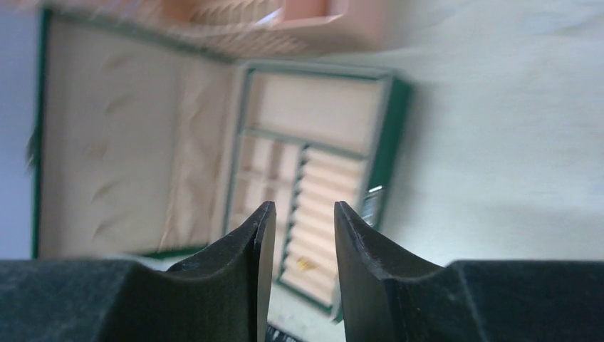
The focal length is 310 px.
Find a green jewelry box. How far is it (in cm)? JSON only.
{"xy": [183, 135], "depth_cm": 32.9}
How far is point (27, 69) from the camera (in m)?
0.24
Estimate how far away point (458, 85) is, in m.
0.27
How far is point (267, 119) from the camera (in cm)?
32.6
